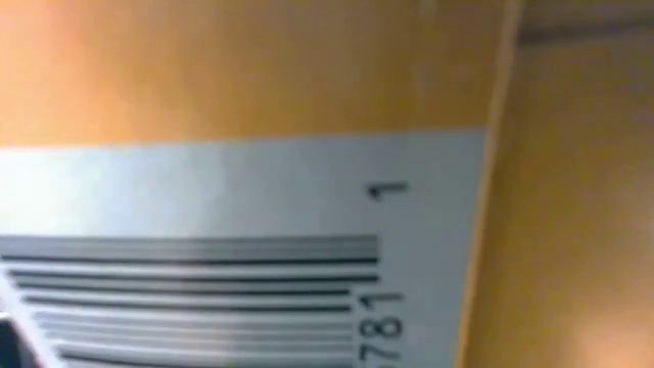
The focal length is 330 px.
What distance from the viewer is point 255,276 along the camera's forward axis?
45 mm

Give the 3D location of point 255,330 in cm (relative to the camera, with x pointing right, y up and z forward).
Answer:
(-1.0, -2.1, 4.8)

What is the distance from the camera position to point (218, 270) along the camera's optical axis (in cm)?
4.5

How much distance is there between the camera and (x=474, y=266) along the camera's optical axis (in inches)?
1.74

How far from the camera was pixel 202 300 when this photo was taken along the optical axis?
1.85 inches

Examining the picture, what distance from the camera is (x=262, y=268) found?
0.146 feet

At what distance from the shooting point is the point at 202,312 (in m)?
0.05

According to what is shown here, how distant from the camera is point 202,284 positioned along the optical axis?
0.05 meters

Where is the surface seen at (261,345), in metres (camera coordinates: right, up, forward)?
(-0.009, -0.024, 0.050)

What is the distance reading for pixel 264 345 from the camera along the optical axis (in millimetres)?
50

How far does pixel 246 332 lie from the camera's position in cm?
4.9

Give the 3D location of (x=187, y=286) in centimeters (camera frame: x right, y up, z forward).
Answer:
(-1.9, -1.4, 4.6)
